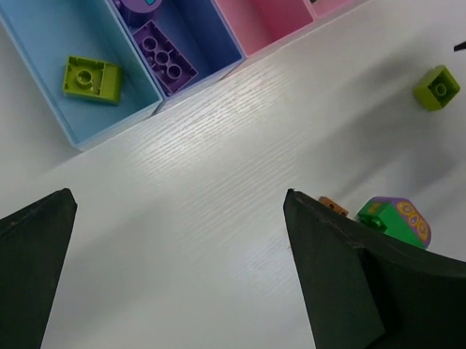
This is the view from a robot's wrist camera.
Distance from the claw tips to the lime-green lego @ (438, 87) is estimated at 38.6 cm.
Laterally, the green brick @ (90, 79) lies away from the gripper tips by 8.2 cm left.
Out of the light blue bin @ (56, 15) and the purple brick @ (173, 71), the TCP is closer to the purple brick.
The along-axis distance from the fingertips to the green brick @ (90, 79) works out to 17.3 cm.
